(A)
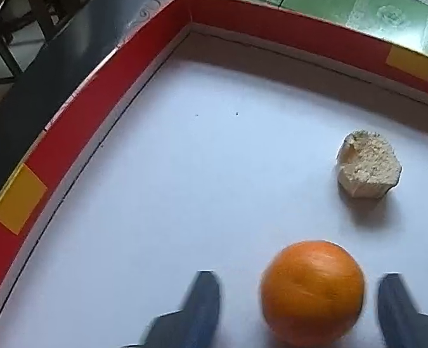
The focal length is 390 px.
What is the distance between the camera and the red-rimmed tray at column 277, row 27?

19.2 cm

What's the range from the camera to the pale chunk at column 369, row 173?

14.2 cm

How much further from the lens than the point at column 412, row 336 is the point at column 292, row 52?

12.0 cm

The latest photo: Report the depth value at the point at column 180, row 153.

17.5 cm

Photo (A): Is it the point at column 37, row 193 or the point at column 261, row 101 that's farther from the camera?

the point at column 261, row 101

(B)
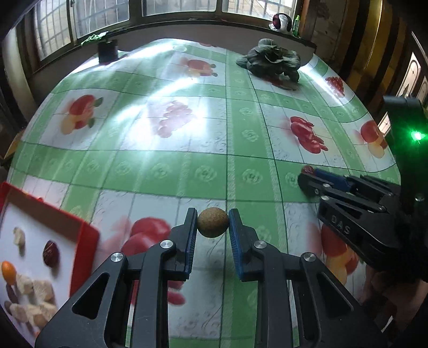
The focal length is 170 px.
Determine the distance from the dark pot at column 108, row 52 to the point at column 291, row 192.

50.6 cm

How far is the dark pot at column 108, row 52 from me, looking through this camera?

27.5 cm

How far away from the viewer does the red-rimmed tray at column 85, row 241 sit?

10.8 cm

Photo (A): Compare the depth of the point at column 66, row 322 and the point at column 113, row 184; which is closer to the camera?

the point at column 66, row 322

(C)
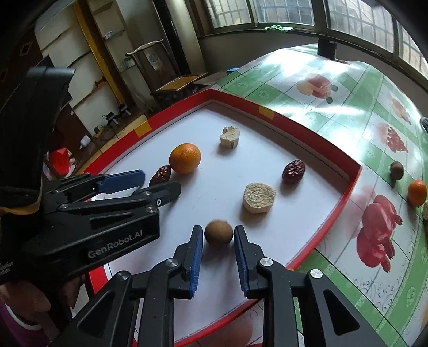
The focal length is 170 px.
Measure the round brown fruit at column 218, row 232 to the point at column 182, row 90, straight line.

139.2 cm

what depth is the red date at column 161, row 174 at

16.1 cm

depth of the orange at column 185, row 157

15.8 cm

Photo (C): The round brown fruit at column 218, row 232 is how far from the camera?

11.6 cm

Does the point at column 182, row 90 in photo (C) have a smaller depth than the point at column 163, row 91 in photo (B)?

nope

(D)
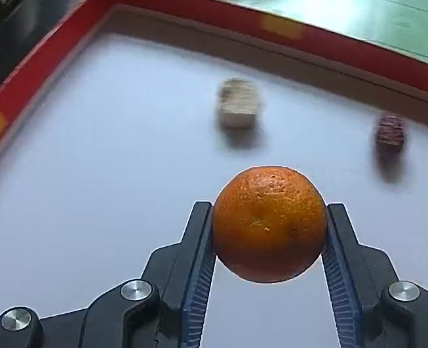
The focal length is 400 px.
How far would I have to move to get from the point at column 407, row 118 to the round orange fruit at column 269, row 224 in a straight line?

16.7 cm

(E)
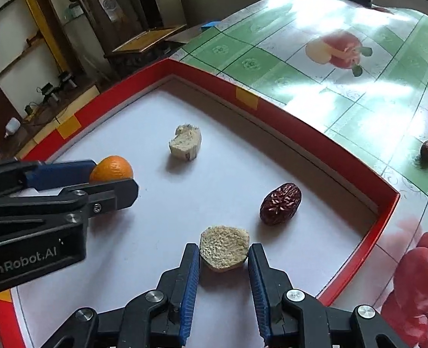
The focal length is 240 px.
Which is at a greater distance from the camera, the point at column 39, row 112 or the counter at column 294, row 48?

the point at column 39, row 112

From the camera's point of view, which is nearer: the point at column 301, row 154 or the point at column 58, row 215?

the point at column 58, row 215

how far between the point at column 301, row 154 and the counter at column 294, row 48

17.2 cm

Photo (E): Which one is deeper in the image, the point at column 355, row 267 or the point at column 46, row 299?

the point at column 46, row 299

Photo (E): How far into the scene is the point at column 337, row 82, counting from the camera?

22.5 cm

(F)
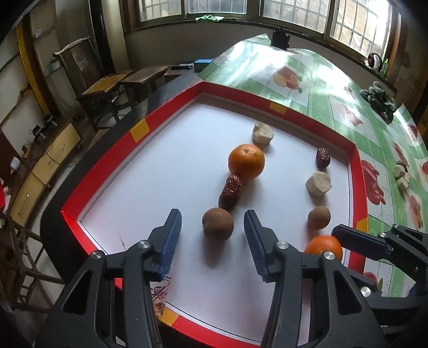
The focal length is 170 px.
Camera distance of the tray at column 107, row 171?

14.7 cm

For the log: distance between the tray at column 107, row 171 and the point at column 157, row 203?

6.7 cm

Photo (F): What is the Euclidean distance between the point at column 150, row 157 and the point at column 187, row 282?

13.2 cm

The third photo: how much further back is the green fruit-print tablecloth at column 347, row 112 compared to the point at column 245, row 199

6.7 cm

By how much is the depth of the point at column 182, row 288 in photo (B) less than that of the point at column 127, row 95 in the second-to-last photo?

13.1 cm

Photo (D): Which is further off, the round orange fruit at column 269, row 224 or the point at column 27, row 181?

the point at column 27, row 181

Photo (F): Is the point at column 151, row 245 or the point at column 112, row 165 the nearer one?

the point at column 151, row 245

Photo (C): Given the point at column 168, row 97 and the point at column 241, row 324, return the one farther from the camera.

the point at column 168, row 97

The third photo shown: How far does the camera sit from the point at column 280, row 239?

12.4 cm

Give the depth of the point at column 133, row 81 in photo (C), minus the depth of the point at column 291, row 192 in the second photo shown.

117.8 cm

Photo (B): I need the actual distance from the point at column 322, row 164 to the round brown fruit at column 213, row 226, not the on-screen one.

19.6 cm

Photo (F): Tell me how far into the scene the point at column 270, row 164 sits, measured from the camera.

17.3 cm

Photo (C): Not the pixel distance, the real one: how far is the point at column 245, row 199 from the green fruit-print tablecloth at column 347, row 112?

27.0 cm

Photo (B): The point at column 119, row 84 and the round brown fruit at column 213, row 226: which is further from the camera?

the point at column 119, row 84

